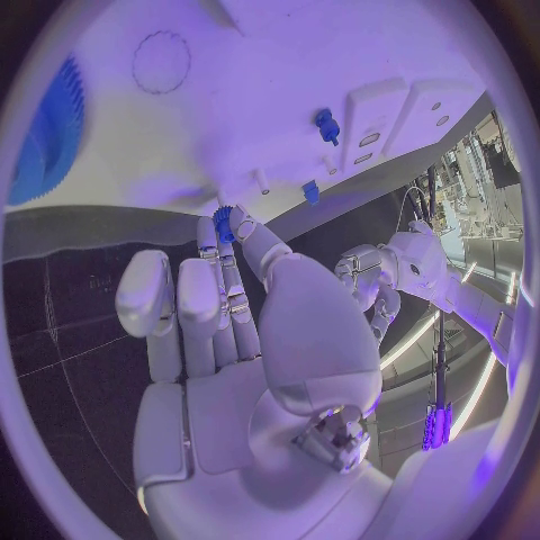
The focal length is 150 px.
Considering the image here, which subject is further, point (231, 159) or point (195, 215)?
point (195, 215)

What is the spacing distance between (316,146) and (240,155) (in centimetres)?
7.5

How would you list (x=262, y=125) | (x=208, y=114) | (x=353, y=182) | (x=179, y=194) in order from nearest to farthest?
(x=208, y=114)
(x=262, y=125)
(x=179, y=194)
(x=353, y=182)

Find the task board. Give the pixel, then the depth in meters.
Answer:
(281, 101), 0.069 meters

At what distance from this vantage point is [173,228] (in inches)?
6.36

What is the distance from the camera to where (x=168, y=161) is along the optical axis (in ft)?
0.249

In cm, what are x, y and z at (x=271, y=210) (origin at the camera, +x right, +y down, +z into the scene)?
(1.1, -8.0, 25.3)

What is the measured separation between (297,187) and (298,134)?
0.099m

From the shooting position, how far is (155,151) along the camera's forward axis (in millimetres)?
64

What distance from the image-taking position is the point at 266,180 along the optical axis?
0.427ft

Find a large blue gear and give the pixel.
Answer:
(51, 128)

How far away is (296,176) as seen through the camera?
0.546 ft

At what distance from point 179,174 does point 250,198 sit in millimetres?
99

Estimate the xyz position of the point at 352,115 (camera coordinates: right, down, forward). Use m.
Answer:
(0.066, -0.094, 0.081)

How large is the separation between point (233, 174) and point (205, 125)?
2.18 inches

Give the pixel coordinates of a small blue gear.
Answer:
(224,223)

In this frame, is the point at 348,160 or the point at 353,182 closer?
the point at 348,160

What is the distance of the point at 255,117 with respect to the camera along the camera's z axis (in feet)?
0.247

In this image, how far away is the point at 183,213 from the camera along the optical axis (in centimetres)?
14.2

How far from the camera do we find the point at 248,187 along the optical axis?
0.497 feet
